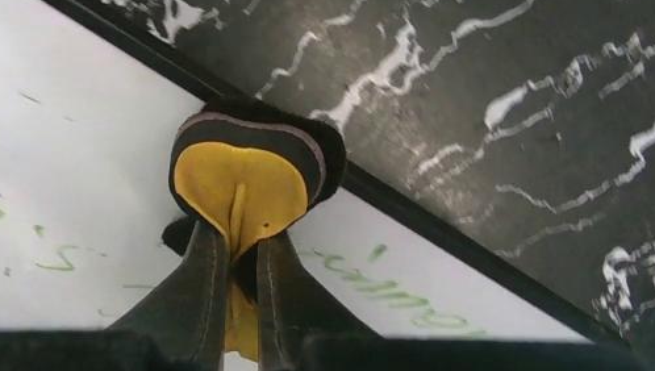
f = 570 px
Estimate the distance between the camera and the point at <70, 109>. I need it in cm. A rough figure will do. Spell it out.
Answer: Fourteen centimetres
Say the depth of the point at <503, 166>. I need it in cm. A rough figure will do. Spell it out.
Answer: Thirty-one centimetres
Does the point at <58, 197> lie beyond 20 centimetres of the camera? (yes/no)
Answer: No
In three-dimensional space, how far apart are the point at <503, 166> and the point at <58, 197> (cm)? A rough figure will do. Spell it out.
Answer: Twenty-two centimetres
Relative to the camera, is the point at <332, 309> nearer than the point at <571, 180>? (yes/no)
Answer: Yes
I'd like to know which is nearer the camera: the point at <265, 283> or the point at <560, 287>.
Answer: The point at <265, 283>
